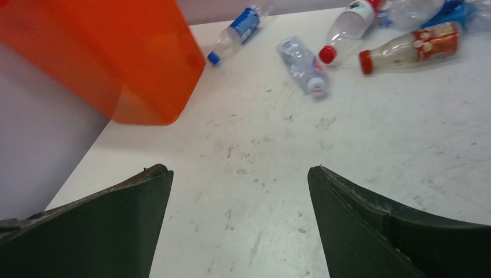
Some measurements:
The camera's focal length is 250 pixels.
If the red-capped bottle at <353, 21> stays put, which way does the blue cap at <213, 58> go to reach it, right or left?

right

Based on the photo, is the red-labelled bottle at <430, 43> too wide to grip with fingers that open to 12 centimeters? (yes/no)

No.

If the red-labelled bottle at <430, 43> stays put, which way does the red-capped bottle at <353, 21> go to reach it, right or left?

right

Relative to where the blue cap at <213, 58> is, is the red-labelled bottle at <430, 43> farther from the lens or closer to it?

closer

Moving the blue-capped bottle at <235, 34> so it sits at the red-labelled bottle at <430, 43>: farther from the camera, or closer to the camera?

closer

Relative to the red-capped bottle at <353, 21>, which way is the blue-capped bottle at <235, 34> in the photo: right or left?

left

